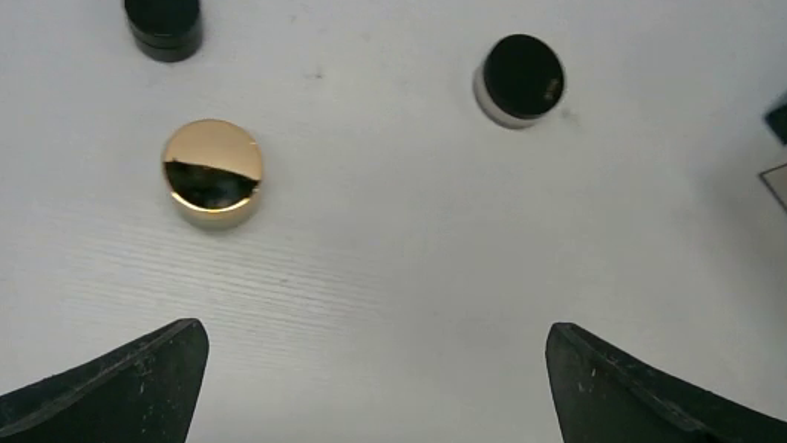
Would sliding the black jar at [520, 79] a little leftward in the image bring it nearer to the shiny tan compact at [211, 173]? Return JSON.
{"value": "yes"}
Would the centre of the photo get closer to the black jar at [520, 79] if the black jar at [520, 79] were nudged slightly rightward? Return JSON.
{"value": "no"}
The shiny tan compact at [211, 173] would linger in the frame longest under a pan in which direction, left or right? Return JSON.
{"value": "left"}
